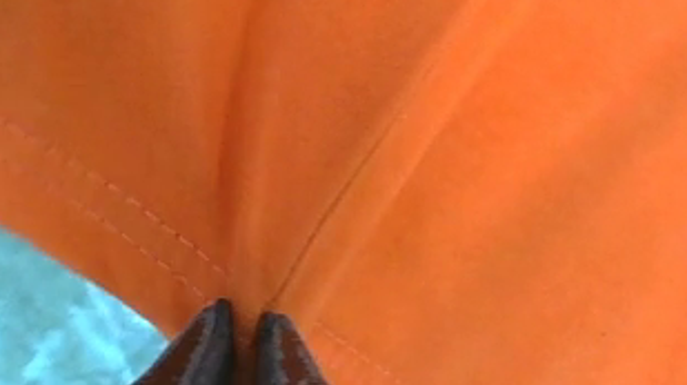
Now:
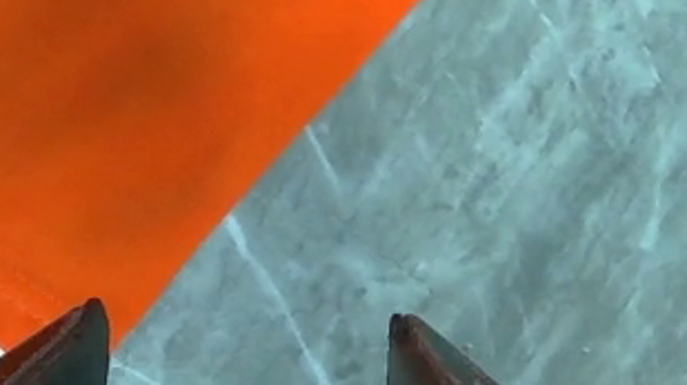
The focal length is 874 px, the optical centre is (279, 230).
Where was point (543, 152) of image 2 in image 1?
out of view
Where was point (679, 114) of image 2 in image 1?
out of view
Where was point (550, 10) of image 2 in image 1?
out of view
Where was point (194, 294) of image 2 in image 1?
out of view
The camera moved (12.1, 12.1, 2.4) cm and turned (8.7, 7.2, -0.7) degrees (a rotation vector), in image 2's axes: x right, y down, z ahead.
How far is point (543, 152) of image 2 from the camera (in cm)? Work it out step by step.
In image 1: out of view, so can't triangulate
Depth by eye ≈ 25.5 cm
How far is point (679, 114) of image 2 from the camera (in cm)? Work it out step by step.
In image 1: out of view, so can't triangulate
Depth by eye ≈ 26.7 cm
